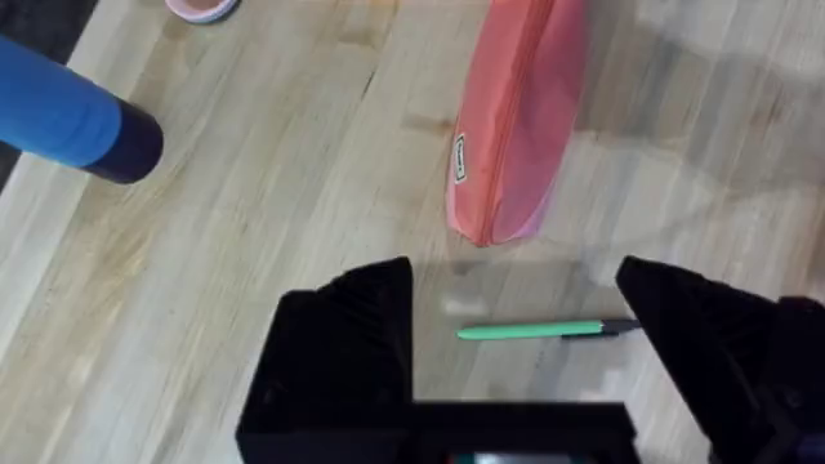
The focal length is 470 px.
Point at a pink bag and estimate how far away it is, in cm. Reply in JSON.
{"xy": [525, 79], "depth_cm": 33.3}
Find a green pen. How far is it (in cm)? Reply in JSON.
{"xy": [606, 328], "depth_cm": 37.3}
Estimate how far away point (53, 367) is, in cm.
43.9
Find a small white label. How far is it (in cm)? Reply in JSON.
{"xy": [459, 141], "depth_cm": 37.4}
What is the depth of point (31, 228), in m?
0.467
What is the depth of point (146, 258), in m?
0.444
